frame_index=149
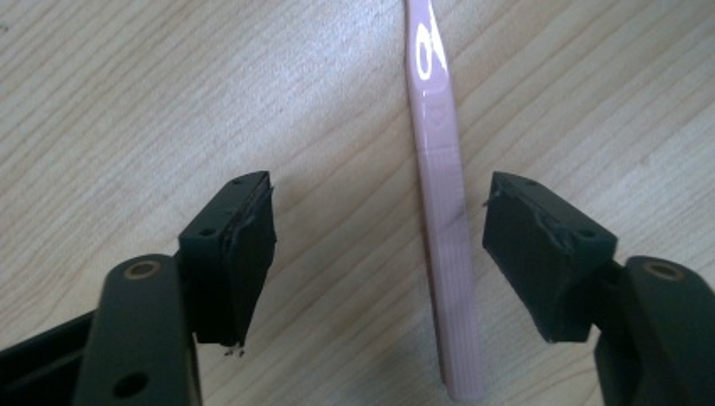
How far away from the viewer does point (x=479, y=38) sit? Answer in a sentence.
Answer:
Looking through the camera, point (x=479, y=38) is about 11.1 cm away.
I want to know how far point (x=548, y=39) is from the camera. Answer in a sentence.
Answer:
The distance between the lens and point (x=548, y=39) is 11.2 cm.
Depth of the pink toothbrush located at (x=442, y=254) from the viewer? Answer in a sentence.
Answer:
The pink toothbrush located at (x=442, y=254) has a depth from the camera of 11.8 cm.
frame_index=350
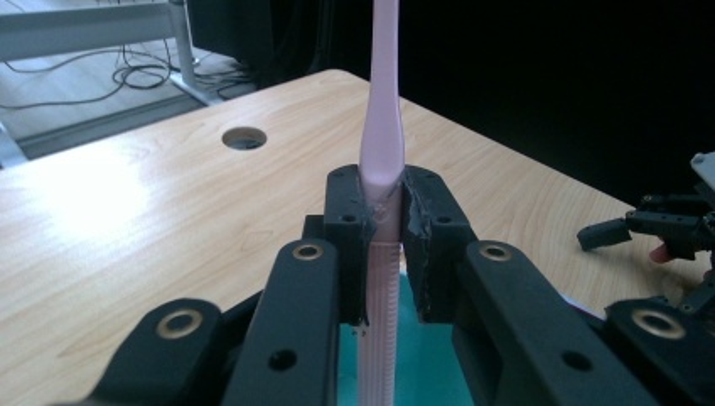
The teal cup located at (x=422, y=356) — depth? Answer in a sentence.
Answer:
The teal cup located at (x=422, y=356) is at a depth of 18.2 cm.
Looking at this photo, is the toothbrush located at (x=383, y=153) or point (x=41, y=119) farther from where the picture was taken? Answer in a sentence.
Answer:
Between the toothbrush located at (x=383, y=153) and point (x=41, y=119), the one lying at greater depth is point (x=41, y=119).
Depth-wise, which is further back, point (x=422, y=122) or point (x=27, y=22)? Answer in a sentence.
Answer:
Of point (x=422, y=122) and point (x=27, y=22), the camera is farther from point (x=27, y=22).
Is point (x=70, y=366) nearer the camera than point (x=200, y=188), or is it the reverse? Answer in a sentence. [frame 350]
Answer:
Of point (x=200, y=188) and point (x=70, y=366), the one nearer the lens is point (x=70, y=366).
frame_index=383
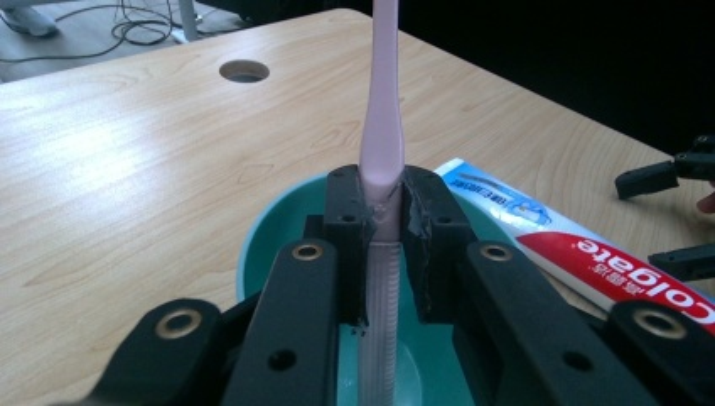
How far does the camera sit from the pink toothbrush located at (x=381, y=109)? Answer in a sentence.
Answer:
The distance from the camera to the pink toothbrush located at (x=381, y=109) is 9.2 cm.
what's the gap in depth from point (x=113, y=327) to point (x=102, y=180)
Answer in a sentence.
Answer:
The difference in camera distance, point (x=102, y=180) minus point (x=113, y=327), is 6.4 cm.
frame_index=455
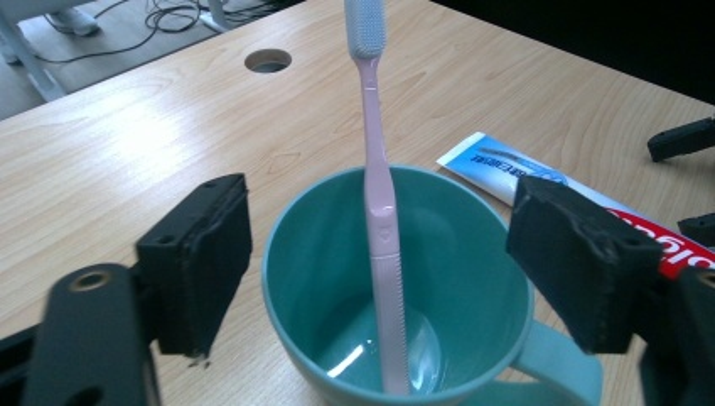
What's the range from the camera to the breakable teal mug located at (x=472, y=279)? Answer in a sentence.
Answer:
From the viewpoint of this photo, the breakable teal mug located at (x=472, y=279) is 15.6 cm away.
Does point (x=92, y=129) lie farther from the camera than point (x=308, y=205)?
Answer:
Yep
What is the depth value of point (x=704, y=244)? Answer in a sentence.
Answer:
From the viewpoint of this photo, point (x=704, y=244) is 23.3 cm away.
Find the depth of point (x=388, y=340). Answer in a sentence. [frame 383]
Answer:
Relative to the camera, point (x=388, y=340) sits at a depth of 10.4 cm.
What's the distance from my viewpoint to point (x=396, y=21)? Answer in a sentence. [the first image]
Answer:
The z-distance from the camera to point (x=396, y=21) is 10.9 cm.
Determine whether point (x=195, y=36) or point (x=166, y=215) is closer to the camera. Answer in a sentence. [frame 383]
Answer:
Looking at point (x=195, y=36) and point (x=166, y=215), what sits nearer the lens is point (x=166, y=215).
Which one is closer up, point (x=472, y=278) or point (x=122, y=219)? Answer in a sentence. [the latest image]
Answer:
Depth-wise, of point (x=472, y=278) and point (x=122, y=219), the nearer is point (x=472, y=278).
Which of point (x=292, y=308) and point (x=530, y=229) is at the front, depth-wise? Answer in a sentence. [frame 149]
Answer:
Point (x=292, y=308) and point (x=530, y=229) differ in depth, and the closer of them is point (x=530, y=229).
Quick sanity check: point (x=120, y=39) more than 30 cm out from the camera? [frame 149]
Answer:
Nope
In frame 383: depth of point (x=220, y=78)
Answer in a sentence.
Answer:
The depth of point (x=220, y=78) is 35.2 cm.
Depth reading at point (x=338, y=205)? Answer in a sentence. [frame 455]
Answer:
The camera is separated from point (x=338, y=205) by 15.2 cm.
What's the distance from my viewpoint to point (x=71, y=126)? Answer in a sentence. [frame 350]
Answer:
The depth of point (x=71, y=126) is 135.2 cm.
